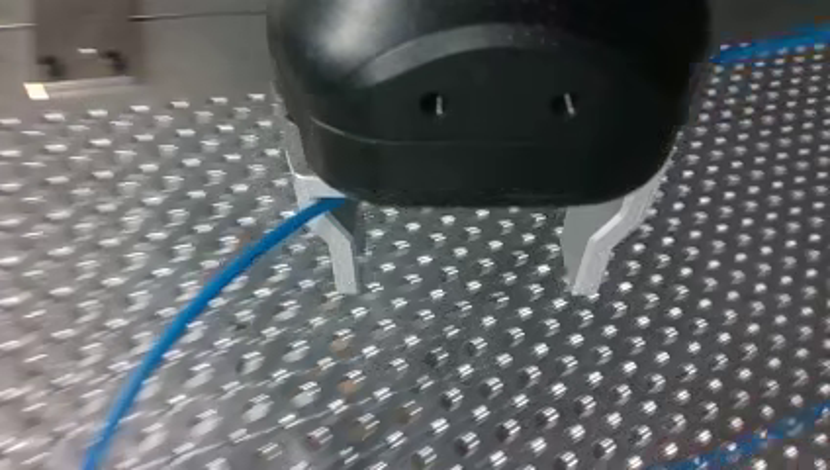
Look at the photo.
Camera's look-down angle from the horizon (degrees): 56°
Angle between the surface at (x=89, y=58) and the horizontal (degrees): 1°
